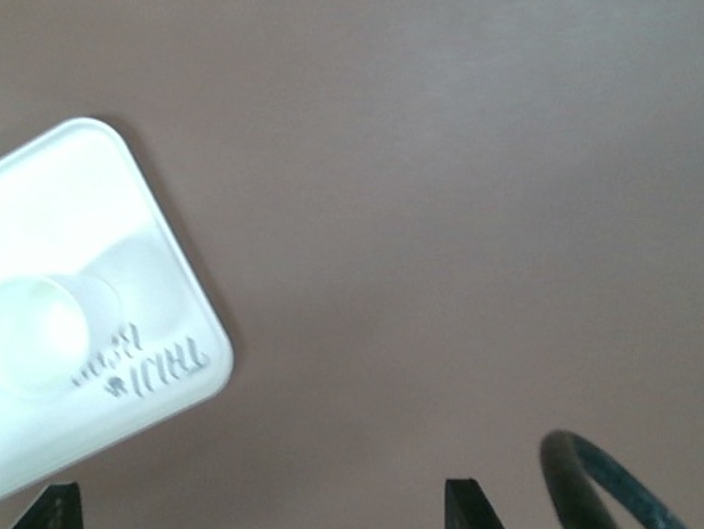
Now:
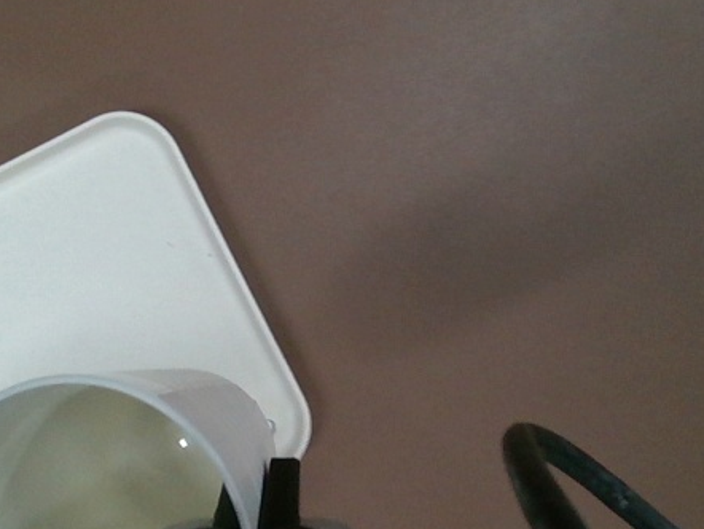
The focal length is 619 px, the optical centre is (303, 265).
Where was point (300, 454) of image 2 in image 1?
[224, 382]
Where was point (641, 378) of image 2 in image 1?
[505, 328]
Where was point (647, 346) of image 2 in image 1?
[511, 301]
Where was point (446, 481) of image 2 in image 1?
[343, 407]
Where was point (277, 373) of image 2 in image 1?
[208, 319]
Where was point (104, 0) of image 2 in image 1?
[68, 30]
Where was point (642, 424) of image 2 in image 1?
[507, 366]
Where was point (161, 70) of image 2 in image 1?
[113, 84]
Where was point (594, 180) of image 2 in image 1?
[464, 163]
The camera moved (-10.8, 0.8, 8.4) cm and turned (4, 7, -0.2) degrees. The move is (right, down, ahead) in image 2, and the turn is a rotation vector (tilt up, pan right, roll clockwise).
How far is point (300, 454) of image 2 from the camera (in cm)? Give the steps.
Match in image 1: (224, 382)
Lens distortion: small
Without the rotation = (224, 382) rotated by (-4, -7, 0.2) degrees = (143, 430)
Parallax in x = 143 - 300 = -157 px
Pixels from centre = 143 - 303 = -160 px
Depth = (focal length * move right - pixels from centre * move ahead) / parallax = (619 * (-10.8) - (-160) * 8.4) / (-157) = (-6685.2 - (-1344)) / (-157) = -5341.2 / (-157) = 34.0 cm
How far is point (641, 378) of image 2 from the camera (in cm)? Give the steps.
Match in image 1: (505, 328)
Lens distortion: small
Without the rotation = (505, 328) rotated by (-4, -7, 0.2) degrees = (425, 370)
Parallax in x = 425 - 641 = -216 px
Pixels from centre = 425 - 303 = 122 px
Depth = (focal length * move right - pixels from centre * move ahead) / parallax = (619 * (-10.8) - 122 * 8.4) / (-216) = (-6685.2 - 1024.8) / (-216) = -7710 / (-216) = 35.7 cm
